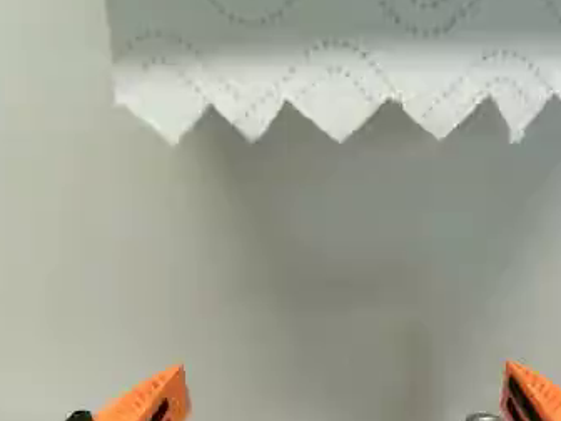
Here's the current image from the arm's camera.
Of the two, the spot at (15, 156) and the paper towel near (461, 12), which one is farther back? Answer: The spot at (15, 156)
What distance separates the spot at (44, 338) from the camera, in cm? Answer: 38.0 cm
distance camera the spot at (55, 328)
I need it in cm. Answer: 37.5 cm
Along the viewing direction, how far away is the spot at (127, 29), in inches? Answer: 4.2 in
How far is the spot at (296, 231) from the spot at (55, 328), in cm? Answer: 23.5 cm
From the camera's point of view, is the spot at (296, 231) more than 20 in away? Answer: Nope
